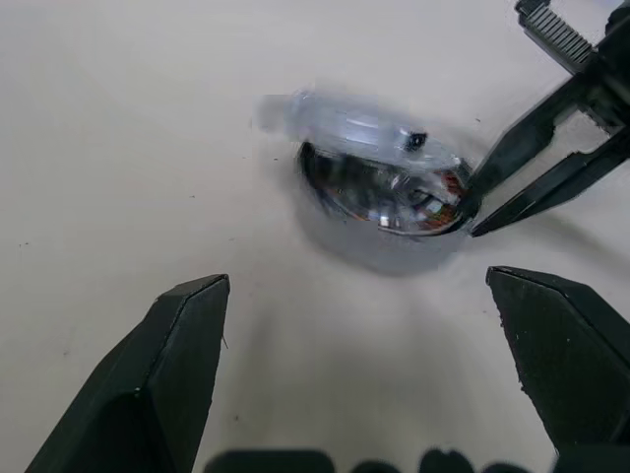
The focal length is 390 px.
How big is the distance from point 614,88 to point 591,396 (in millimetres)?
138

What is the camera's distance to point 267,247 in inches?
7.25

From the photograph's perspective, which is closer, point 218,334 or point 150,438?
point 150,438

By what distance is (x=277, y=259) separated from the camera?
7.13 inches

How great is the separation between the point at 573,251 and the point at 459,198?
0.08 meters

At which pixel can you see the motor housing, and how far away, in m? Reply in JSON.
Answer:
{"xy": [394, 197], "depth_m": 0.179}

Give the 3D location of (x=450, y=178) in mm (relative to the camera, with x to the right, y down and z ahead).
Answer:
(64, -29, 183)

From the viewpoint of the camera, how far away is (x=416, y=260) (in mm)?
193

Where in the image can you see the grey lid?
(359, 122)

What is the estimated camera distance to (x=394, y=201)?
17.8cm

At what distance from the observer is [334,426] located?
5.23 inches

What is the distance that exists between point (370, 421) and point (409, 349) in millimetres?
35

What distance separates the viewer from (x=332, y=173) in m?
0.18

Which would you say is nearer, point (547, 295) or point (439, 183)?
point (547, 295)

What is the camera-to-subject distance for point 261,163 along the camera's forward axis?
0.22 m

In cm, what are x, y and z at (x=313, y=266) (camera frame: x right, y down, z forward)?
(-0.1, 1.3, 18.1)

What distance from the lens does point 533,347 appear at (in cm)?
8.4

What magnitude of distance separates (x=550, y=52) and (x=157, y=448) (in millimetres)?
194
